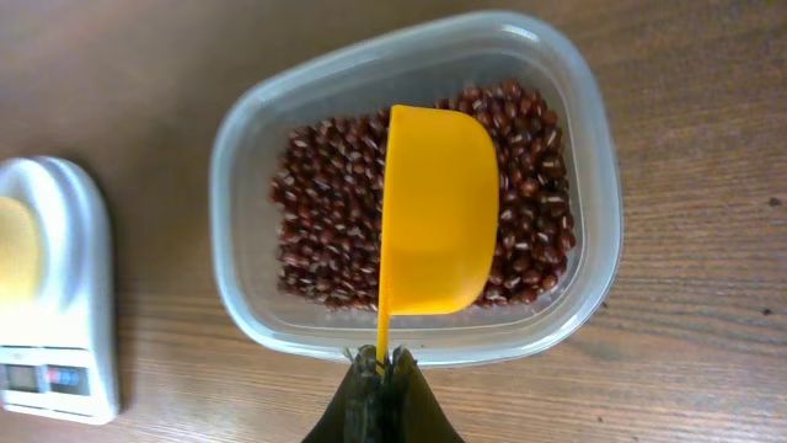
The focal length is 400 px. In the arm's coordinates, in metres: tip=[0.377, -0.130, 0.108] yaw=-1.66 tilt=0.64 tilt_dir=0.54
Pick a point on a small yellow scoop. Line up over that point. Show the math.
Small yellow scoop: pixel (440, 160)
Where the gripper would land: (444, 332)
Gap right in the picture ≈ 0.010 m
Gap up in the picture ≈ 0.051 m
Picture right, in the arm's axes = (cos(yaw), sin(yaw)) = (cos(-1.66), sin(-1.66)) = (-0.089, -0.996)
Picture up, in the arm's axes = (-sin(yaw), cos(yaw)) = (0.996, -0.089)
Move = gap right × picture right + gap up × picture up = 0.010 × (-0.089, -0.996) + 0.051 × (0.996, -0.089) = (0.050, -0.014) m
Goal = tip + move = (0.377, -0.130) + (0.050, -0.014) = (0.427, -0.144) m
Distance to move = √(0.050² + (-0.014)²) = 0.052 m
Already lined up (within 0.02 m)? 0.052 ≥ 0.02, so no
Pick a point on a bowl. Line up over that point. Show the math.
Bowl: pixel (408, 68)
Where the gripper would land: (444, 332)
Gap right in the picture ≈ -0.015 m
Gap up in the picture ≈ 0.098 m
Picture right, in the arm's axes = (cos(yaw), sin(yaw)) = (cos(-1.66), sin(-1.66)) = (-0.089, -0.996)
Picture up, in the arm's axes = (-sin(yaw), cos(yaw)) = (0.996, -0.089)
Move = gap right × picture right + gap up × picture up = -0.015 × (-0.089, -0.996) + 0.098 × (0.996, -0.089) = (0.099, 0.006) m
Goal = tip + move = (0.377, -0.130) + (0.099, 0.006) = (0.476, -0.124) m
Distance to move = √(0.099² + 0.006²) = 0.099 m
Already lined up (within 0.02 m)? 0.099 ≥ 0.02, so no
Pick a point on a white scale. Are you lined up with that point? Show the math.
White scale: pixel (58, 377)
Where the gripper would land: (444, 332)
Gap right in the picture ≈ -0.347 m
Gap up in the picture ≈ -0.077 m
Picture right, in the arm's axes = (cos(yaw), sin(yaw)) = (cos(-1.66), sin(-1.66)) = (-0.089, -0.996)
Picture up, in the arm's axes = (-sin(yaw), cos(yaw)) = (0.996, -0.089)
Move = gap right × picture right + gap up × picture up = -0.347 × (-0.089, -0.996) + (-0.077) × (0.996, -0.089) = (-0.046, 0.352) m
Goal = tip + move = (0.377, -0.130) + (-0.046, 0.352) = (0.331, 0.222) m
Distance to move = √((-0.046)² + 0.352²) = 0.355 m
Lined up (within 0.02 m)? 0.355 ≥ 0.02, so no
